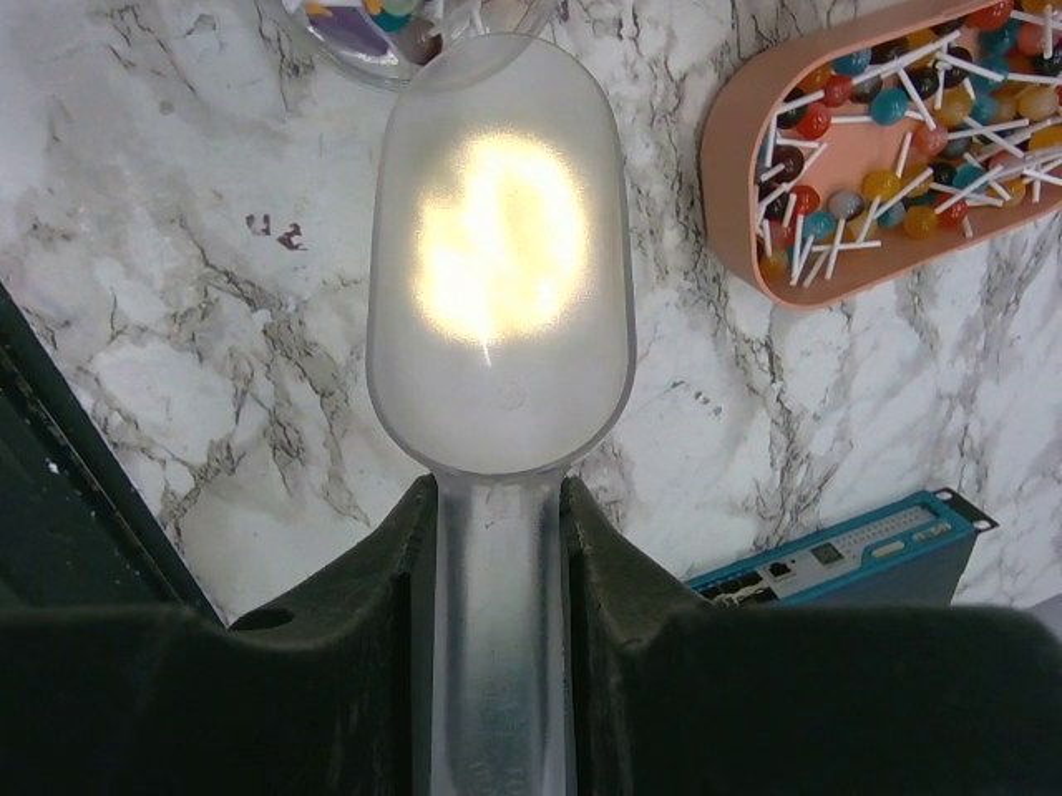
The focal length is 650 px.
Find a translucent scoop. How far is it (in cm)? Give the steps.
Pixel: (500, 365)
Endpoints: (379, 415), (618, 415)
Size in the image = 618 − 379 = 239 px
True size ≈ 5.0 cm
Depth = focal length × true size / size in the image = 650 × 5.0 / 239 = 13.6 cm
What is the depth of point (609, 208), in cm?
14.6
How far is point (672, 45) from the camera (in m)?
0.25
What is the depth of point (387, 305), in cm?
13.8
